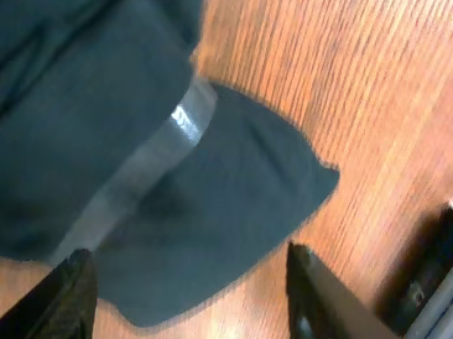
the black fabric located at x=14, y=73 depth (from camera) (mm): 124
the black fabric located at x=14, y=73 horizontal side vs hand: left
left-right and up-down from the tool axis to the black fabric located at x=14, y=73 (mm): 50 to the left, 34 up
